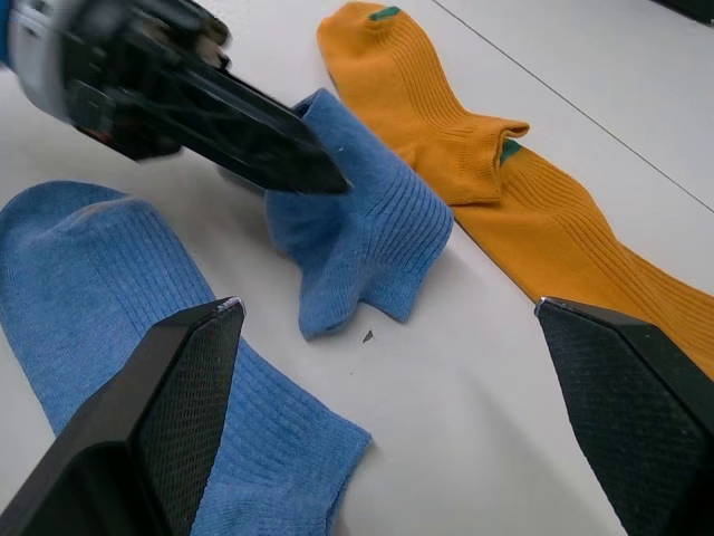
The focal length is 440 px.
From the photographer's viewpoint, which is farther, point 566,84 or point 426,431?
point 566,84

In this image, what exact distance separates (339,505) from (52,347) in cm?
12.6

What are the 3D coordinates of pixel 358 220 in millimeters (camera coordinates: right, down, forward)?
(1, -19, 193)

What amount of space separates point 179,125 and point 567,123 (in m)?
0.249

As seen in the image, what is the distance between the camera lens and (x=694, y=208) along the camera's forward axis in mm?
257

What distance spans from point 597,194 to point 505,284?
0.308 feet

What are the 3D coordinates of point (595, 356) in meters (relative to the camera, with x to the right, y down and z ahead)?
(0.044, 0.017, 0.080)

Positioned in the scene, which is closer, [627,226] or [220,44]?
[220,44]

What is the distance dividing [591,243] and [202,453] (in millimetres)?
210

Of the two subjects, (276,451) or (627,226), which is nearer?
(276,451)

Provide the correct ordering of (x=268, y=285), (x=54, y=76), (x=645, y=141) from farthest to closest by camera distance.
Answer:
(x=645, y=141) > (x=268, y=285) > (x=54, y=76)

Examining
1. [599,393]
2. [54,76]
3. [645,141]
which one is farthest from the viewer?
[645,141]

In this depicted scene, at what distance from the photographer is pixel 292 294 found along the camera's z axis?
20.3cm

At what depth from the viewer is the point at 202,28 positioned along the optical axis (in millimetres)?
163

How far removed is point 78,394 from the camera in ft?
0.530

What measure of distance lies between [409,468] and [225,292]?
0.108 metres

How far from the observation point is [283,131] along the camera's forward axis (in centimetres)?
16.5

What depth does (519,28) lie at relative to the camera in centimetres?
36.2

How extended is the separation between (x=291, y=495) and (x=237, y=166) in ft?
0.408

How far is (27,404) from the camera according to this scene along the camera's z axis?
166mm

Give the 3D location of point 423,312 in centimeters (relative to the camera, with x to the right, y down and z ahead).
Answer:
(3.1, 2.2, 20.3)

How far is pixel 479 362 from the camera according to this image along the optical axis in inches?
7.53

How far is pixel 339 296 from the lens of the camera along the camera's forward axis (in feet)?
0.624
